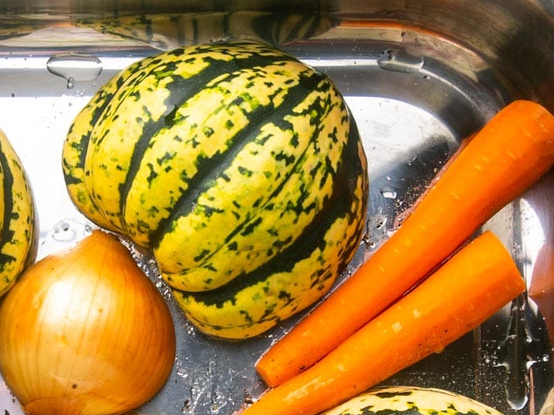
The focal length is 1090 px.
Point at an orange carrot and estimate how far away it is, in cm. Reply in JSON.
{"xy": [428, 231], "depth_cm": 46.6}
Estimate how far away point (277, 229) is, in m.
0.412
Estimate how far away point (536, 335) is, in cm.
49.9
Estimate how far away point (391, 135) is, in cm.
50.7
